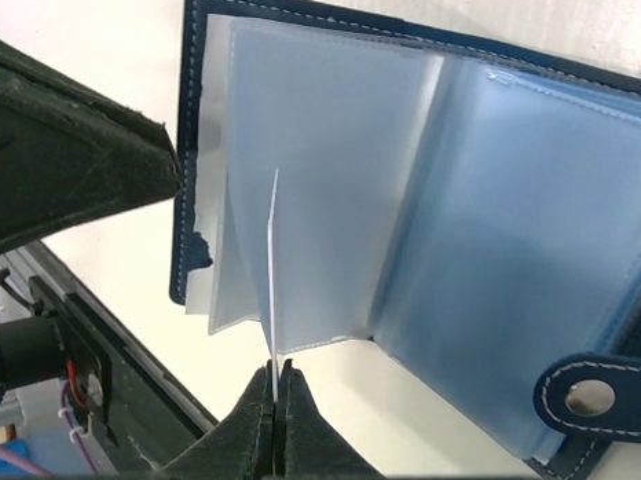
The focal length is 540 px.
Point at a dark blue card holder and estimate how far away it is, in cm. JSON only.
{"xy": [512, 215], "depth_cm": 14.6}
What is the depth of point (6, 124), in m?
0.11
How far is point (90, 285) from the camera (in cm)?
44.9
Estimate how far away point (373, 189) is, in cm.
16.0
